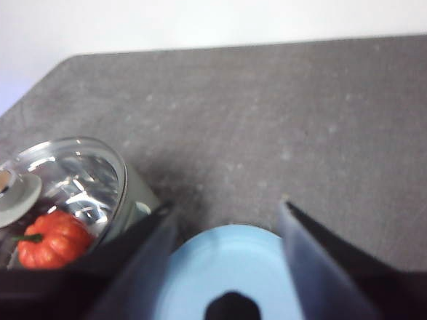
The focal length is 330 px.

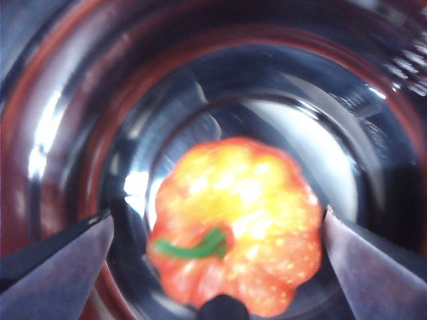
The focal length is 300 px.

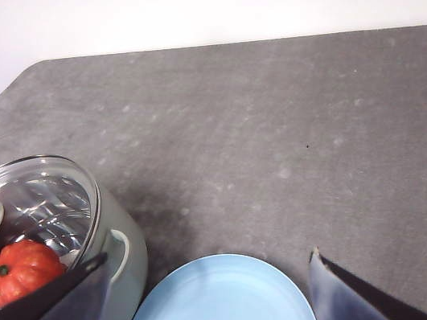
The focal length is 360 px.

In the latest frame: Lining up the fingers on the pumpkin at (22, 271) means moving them 19.7 centimetres to the left and 14.5 centimetres down.
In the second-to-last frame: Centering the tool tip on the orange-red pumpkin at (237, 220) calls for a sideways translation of 0.7 centimetres to the right.
